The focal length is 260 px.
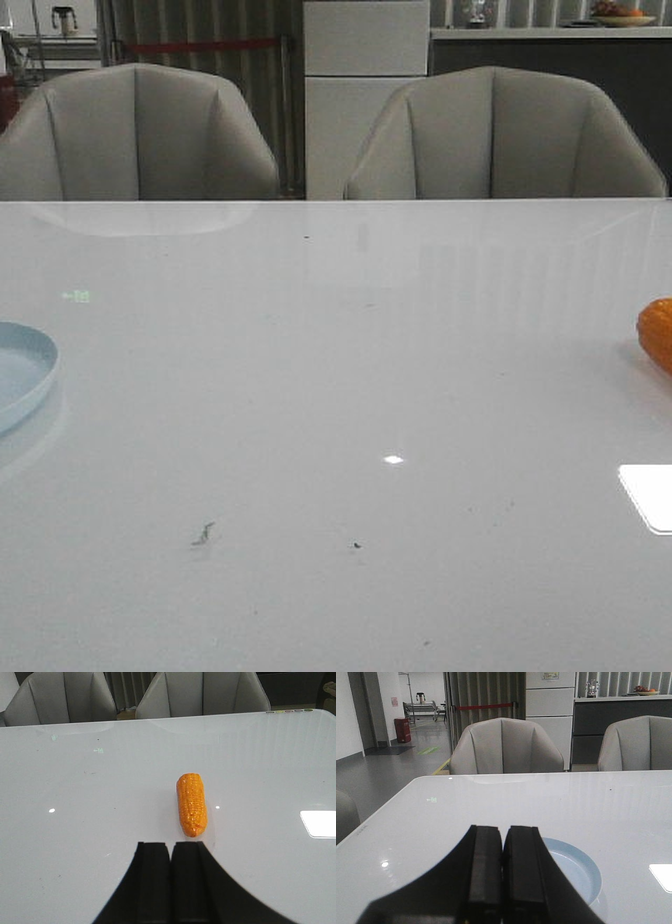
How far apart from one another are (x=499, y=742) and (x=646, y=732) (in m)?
0.623

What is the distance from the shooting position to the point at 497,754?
47.02 inches

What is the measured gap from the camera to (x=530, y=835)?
10.6 cm

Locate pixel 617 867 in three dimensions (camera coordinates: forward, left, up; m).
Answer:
(0.414, -0.180, -0.129)

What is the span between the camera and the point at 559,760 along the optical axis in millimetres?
1088

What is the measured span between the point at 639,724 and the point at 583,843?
80.8cm

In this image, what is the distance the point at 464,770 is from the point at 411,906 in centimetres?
105.4

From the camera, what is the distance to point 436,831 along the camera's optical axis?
54.6 cm

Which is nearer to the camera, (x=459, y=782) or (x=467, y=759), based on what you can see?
(x=459, y=782)

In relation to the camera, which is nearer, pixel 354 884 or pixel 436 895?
pixel 436 895

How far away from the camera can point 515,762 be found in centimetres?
118.5

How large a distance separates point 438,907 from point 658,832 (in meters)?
0.549

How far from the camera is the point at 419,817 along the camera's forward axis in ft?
2.006

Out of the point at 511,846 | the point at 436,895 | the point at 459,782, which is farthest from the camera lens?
the point at 459,782

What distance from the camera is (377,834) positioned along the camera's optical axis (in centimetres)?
54.3

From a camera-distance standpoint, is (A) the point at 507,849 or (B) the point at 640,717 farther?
(B) the point at 640,717

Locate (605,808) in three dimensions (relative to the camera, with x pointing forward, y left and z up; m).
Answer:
(0.622, -0.245, -0.053)

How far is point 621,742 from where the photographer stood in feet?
3.455

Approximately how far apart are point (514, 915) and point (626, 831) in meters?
0.510

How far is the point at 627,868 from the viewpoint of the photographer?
411 millimetres

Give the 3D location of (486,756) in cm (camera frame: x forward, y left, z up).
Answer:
(117.3, 8.2, 13.5)

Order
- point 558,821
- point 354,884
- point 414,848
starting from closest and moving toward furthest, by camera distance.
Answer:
point 354,884 → point 414,848 → point 558,821

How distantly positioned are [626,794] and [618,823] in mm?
187
